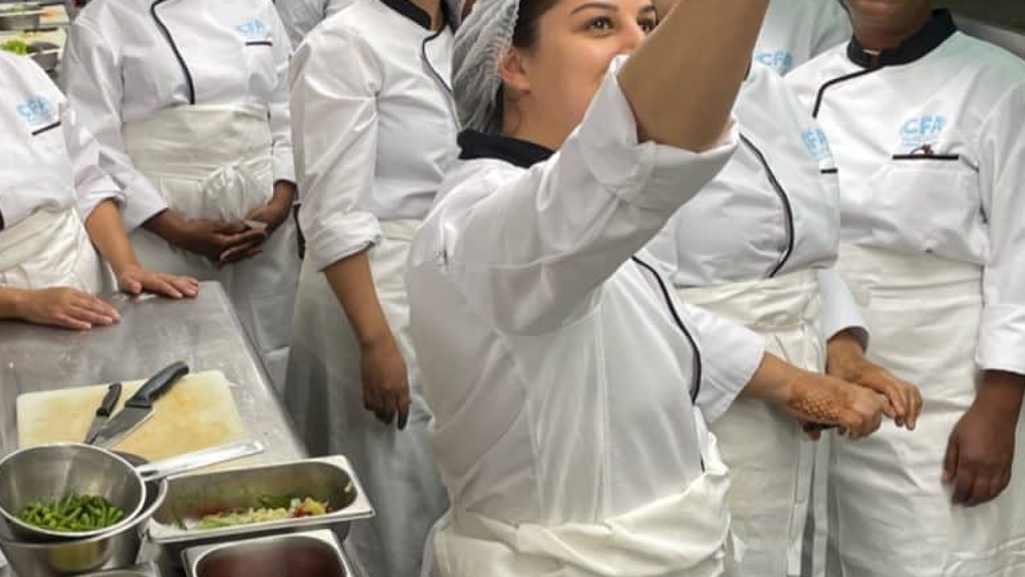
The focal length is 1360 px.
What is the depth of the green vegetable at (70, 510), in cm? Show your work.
Edge pixels: (16, 514), (124, 514)
Real span across the view ≈ 11.8 cm
Apparent span = 124 − 16 = 108 px
Depth = focal length × real span / apparent span = 1360 × 11.8 / 108 = 148.6 cm
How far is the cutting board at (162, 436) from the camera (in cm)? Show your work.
Edge pixels: (17, 437), (238, 407)
Real span across the view ≈ 31.3 cm
Apparent span = √((238 − 17)² + (437 − 407)²) = 223 px
Depth = focal length × real span / apparent span = 1360 × 31.3 / 223 = 190.9 cm
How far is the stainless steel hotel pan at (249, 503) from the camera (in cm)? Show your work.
Edge pixels: (148, 529), (370, 504)
Real span across the view ≈ 26.9 cm
Apparent span = √((370 − 148)² + (529 − 504)²) = 223 px
Depth = focal length × real span / apparent span = 1360 × 26.9 / 223 = 164.1 cm
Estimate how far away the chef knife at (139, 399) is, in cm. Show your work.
Edge pixels: (95, 445), (187, 363)
Real span across the view ≈ 17.2 cm
Apparent span = √((187 − 95)² + (445 − 363)²) = 123 px
Depth = focal length × real span / apparent span = 1360 × 17.2 / 123 = 190.2 cm
